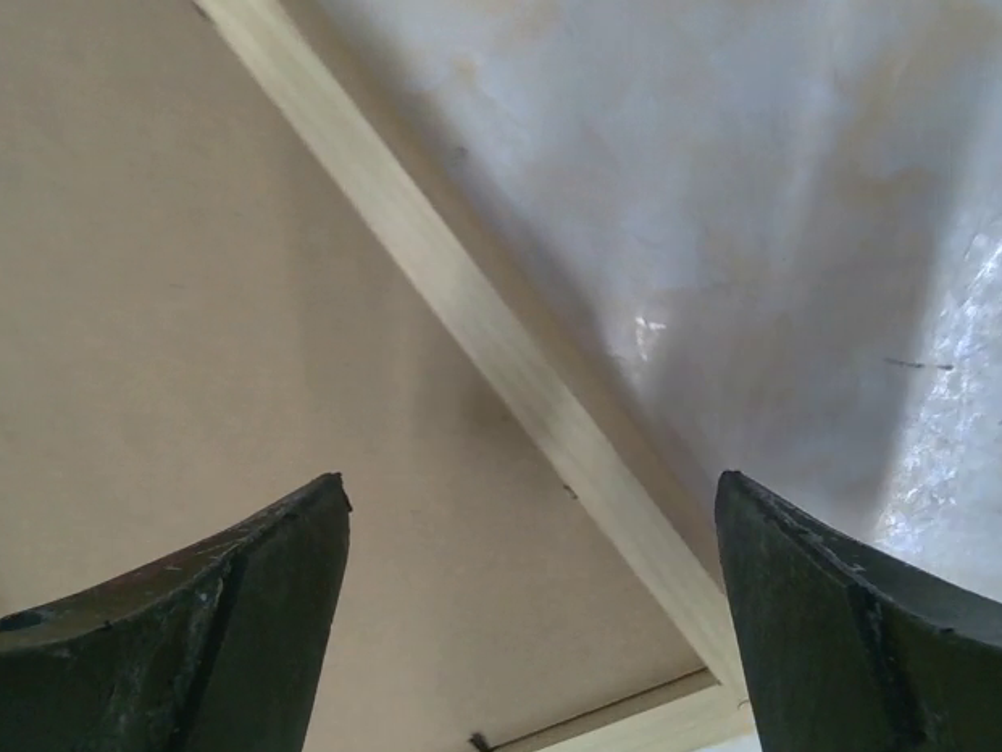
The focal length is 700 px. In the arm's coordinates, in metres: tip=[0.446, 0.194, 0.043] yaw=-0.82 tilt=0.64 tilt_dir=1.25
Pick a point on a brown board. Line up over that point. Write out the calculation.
Brown board: at (76, 242)
Where the gripper would land: (566, 447)
Offset right in the image ~ -0.149 m
Offset up in the image ~ 0.042 m
Image right, in the arm's axes = (cos(yaw), sin(yaw)) = (cos(-0.82), sin(-0.82)) = (0.682, -0.731)
Image up, in the arm's axes = (-sin(yaw), cos(yaw)) = (0.731, 0.682)
Move = offset right * image right + offset up * image up = -0.149 * (0.682, -0.731) + 0.042 * (0.731, 0.682) = (-0.071, 0.138) m
Goal = tip + move = (0.446, 0.194) + (-0.071, 0.138) = (0.375, 0.332) m
Distance to move = sqrt((-0.071)**2 + 0.138**2) = 0.155 m
Lined up before moving (within 0.02 m)? 0.155 >= 0.02, so no
